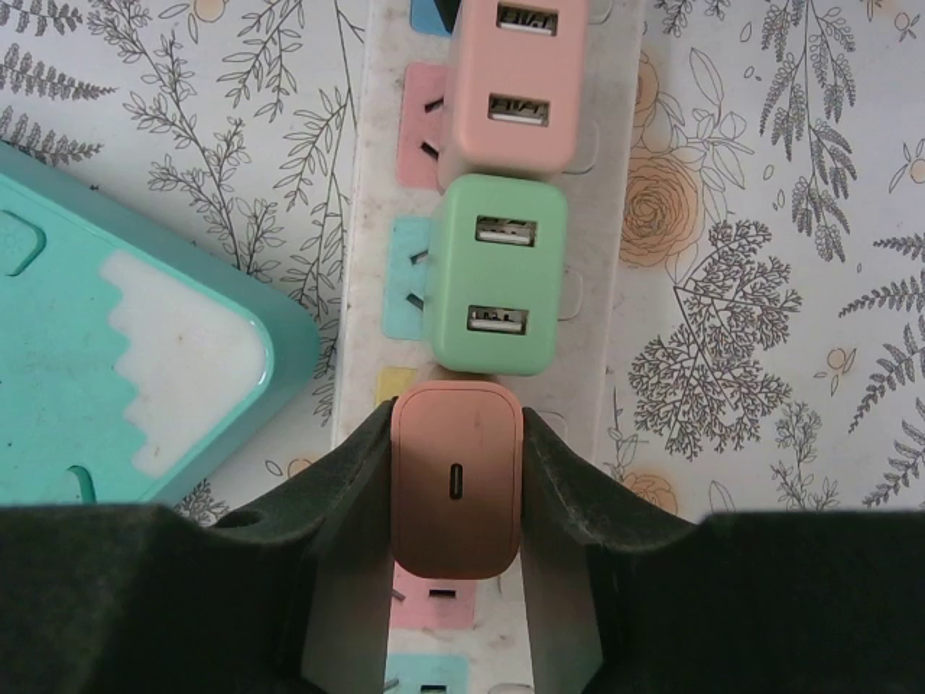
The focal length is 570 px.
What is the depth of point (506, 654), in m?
0.17
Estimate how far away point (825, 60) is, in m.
0.20
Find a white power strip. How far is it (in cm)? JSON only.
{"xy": [567, 391], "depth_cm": 16.5}
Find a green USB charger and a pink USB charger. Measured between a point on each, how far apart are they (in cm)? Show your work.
Green USB charger: at (496, 256), depth ≈ 11.4 cm
Pink USB charger: at (512, 101), depth ≈ 11.4 cm
Gap in the image plane ≈ 3.2 cm
Depth gap = 11.4 − 11.4 = 0.0 cm
Total distance = √(gap in the image plane² + depth gap²) = √(3.2² + 0.0²) = 3.2 cm
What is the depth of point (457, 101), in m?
0.11
